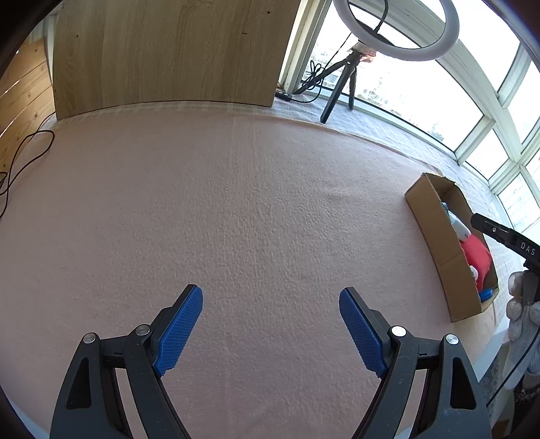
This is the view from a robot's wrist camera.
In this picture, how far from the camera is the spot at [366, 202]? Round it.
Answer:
~29 cm
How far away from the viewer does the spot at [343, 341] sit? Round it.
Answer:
~18 cm
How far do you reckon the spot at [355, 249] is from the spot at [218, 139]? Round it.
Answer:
~25 cm
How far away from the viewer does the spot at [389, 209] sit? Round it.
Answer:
~30 cm
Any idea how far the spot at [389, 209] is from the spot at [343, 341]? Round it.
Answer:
~22 cm
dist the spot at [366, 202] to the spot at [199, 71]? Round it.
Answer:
~38 cm
